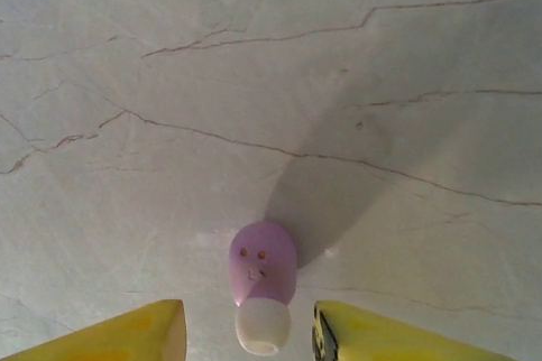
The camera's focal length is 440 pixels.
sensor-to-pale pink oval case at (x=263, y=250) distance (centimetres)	10
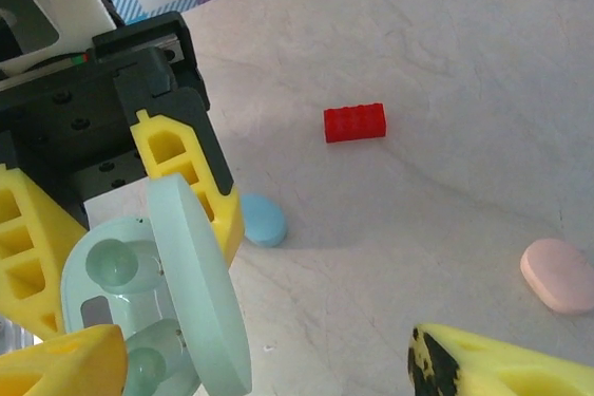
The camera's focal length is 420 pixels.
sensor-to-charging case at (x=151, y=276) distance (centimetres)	13
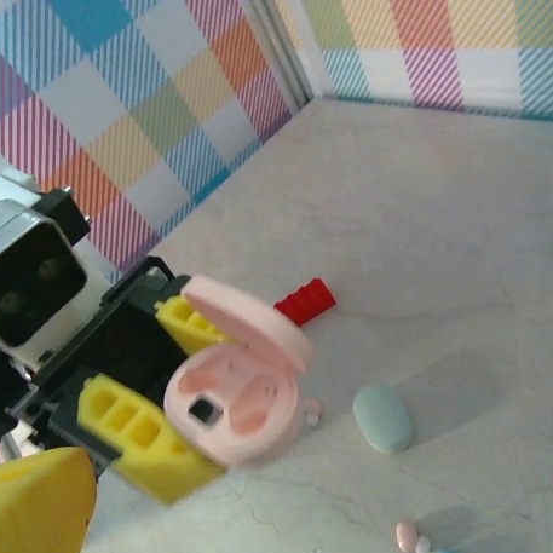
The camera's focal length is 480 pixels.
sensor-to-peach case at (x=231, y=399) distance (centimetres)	17
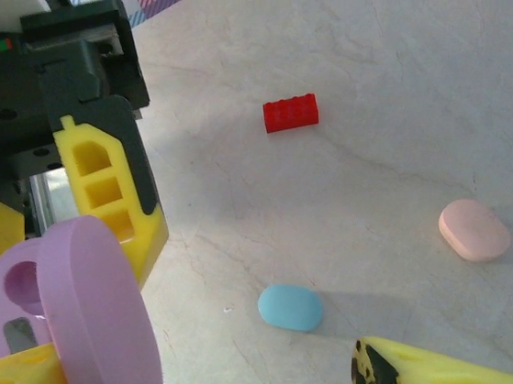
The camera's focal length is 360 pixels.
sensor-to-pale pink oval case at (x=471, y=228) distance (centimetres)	32
